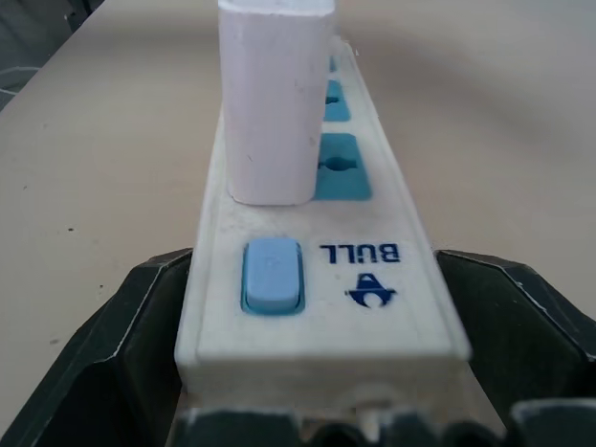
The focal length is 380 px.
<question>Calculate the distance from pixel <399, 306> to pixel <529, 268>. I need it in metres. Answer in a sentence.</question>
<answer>Going straight from pixel <399, 306> to pixel <529, 268> covers 0.026 m.</answer>
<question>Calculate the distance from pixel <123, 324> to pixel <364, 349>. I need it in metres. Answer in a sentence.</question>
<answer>Going straight from pixel <123, 324> to pixel <364, 349> covers 0.042 m.</answer>
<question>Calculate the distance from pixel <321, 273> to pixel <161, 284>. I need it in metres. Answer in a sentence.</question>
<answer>Going straight from pixel <321, 273> to pixel <161, 284> covers 0.032 m.</answer>
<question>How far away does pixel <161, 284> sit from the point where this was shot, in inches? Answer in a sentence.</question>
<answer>The estimated depth of pixel <161, 284> from the camera is 2.8 in.</answer>
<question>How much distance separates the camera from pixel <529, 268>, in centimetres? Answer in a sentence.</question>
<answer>Measured from the camera, pixel <529, 268> is 7.4 cm away.</answer>
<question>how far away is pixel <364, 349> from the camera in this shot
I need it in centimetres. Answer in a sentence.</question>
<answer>The distance from the camera to pixel <364, 349> is 6.9 cm.</answer>
